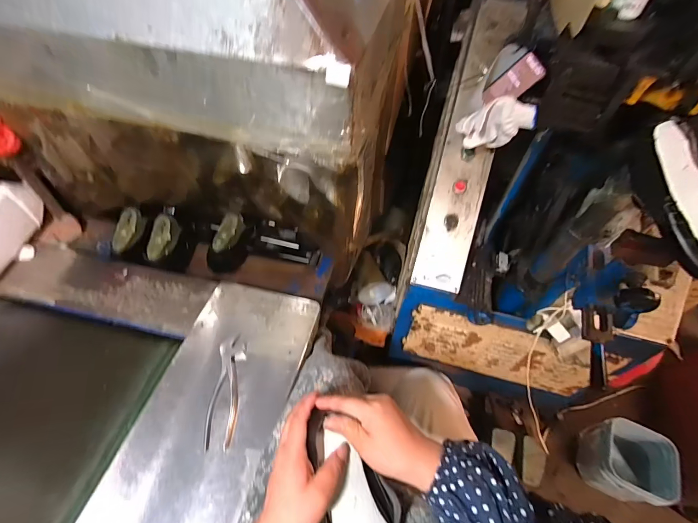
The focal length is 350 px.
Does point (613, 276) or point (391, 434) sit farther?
point (613, 276)

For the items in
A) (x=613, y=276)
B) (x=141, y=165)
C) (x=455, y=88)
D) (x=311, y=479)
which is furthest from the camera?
(x=455, y=88)

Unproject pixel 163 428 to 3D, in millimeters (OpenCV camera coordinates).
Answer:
(-294, 267, 569)

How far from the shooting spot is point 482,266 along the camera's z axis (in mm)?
1004

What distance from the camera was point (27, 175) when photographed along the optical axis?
819 millimetres

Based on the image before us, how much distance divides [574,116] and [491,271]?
450mm

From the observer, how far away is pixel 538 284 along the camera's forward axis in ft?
3.02

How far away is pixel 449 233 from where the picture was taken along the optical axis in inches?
36.13

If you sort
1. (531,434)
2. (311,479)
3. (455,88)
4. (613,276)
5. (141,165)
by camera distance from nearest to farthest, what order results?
(311,479), (613,276), (141,165), (455,88), (531,434)

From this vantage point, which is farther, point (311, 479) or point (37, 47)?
point (37, 47)

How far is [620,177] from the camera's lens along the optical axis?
2.098 feet

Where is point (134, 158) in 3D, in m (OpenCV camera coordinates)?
(-0.460, -0.221, 0.776)

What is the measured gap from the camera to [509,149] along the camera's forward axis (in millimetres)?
1014

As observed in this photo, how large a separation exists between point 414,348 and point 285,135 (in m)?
0.85

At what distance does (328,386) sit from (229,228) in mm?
456

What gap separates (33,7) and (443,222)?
0.84m

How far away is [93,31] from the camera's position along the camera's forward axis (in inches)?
20.01

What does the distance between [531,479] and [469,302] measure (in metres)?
0.73

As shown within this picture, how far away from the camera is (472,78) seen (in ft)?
2.87

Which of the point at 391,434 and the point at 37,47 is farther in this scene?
the point at 37,47

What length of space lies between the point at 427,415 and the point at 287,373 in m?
0.25

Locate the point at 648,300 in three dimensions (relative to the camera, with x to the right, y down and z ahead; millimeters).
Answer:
(467, 62, 541)

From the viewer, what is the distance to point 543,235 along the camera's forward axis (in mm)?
994
